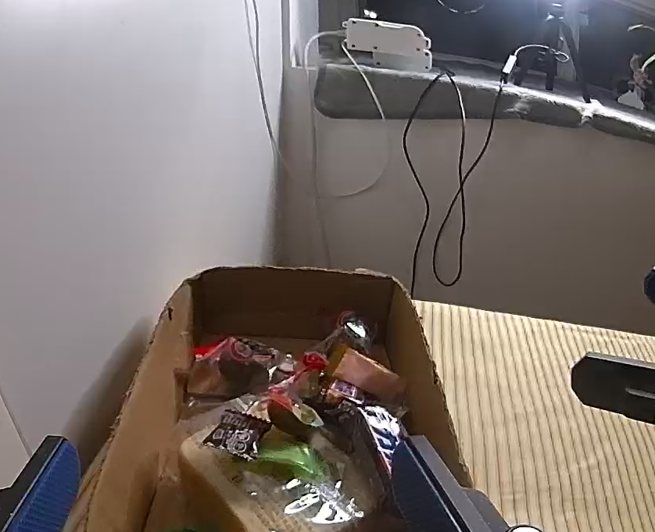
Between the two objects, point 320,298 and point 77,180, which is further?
point 320,298

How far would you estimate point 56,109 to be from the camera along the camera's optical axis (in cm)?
21.3

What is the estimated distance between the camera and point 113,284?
0.973ft

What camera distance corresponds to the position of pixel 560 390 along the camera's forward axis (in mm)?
361

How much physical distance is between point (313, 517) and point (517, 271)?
650mm

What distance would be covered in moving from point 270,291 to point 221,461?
17.8 cm

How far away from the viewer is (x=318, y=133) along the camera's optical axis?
72.3 cm

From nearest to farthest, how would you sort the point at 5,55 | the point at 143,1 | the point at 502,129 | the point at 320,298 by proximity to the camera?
the point at 5,55, the point at 143,1, the point at 320,298, the point at 502,129

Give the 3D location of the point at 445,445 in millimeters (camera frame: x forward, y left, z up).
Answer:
(236, -65, -92)

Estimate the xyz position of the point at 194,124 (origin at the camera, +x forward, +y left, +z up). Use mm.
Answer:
(401, 113, 127)

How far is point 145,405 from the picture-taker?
254 mm

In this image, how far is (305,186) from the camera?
76.6 centimetres

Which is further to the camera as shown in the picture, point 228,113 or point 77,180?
point 228,113

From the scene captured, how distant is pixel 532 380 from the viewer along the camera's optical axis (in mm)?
371

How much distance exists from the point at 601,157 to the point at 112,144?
69.6cm

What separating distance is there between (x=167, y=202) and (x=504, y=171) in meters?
0.527

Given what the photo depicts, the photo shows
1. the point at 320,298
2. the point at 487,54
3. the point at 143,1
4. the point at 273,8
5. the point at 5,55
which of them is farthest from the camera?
the point at 487,54

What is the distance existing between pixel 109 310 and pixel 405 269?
1.898ft

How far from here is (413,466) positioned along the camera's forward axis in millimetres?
100

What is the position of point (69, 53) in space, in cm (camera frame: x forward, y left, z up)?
(21.4, 13.2, 11.9)

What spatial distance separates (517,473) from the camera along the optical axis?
11.27 inches

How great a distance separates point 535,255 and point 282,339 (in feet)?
1.725

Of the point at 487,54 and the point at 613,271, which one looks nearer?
the point at 613,271
